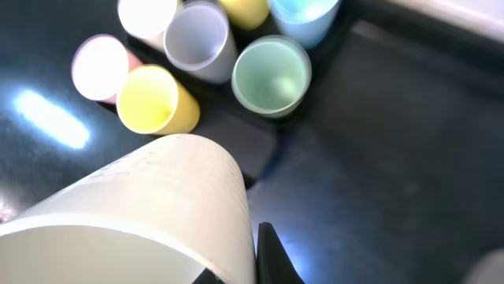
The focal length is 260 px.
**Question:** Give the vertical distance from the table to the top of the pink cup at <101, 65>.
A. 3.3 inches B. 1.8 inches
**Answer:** A

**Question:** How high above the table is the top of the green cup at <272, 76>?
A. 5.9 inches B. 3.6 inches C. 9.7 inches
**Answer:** B

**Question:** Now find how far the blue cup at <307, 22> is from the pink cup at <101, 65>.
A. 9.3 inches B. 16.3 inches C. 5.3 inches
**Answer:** A

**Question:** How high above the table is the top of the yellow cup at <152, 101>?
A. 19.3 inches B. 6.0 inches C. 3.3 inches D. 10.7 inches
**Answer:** C

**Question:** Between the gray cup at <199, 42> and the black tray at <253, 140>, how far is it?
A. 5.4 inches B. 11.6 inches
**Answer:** A

